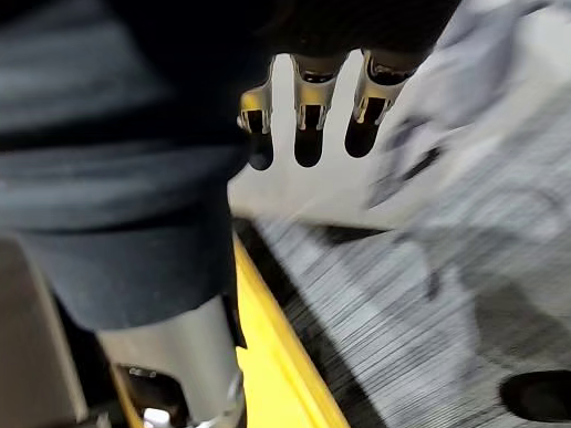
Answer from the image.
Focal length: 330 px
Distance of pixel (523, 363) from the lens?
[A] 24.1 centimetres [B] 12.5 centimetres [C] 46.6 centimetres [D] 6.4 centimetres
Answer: [C]
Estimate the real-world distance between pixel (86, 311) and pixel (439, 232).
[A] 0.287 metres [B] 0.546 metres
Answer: [B]
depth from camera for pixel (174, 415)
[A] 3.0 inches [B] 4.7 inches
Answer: [A]
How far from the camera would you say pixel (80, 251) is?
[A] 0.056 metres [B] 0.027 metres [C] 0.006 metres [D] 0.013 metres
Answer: [A]
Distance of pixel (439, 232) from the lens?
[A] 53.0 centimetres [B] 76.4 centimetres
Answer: [A]
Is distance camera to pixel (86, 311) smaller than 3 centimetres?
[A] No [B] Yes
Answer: [A]
